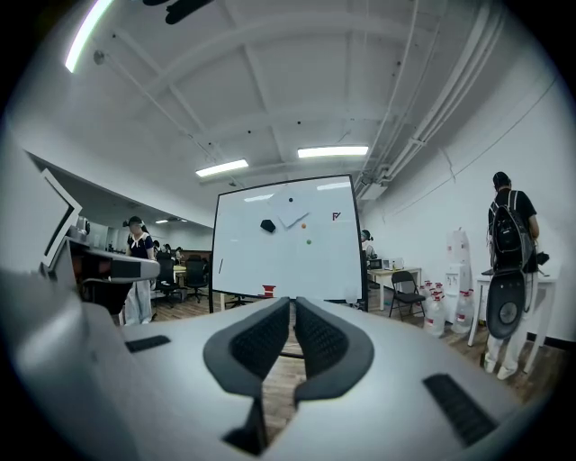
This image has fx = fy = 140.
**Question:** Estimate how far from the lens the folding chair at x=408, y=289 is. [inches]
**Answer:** Its depth is about 93.2 inches.

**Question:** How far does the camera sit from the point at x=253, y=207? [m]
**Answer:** That's 1.114 metres.

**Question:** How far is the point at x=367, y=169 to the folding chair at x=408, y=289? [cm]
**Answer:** Around 315.9 centimetres.

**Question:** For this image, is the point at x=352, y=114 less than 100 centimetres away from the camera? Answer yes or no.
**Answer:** No.

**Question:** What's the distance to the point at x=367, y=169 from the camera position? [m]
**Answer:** Maybe 3.230 metres.

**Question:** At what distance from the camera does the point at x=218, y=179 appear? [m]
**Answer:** Close to 3.914 metres.

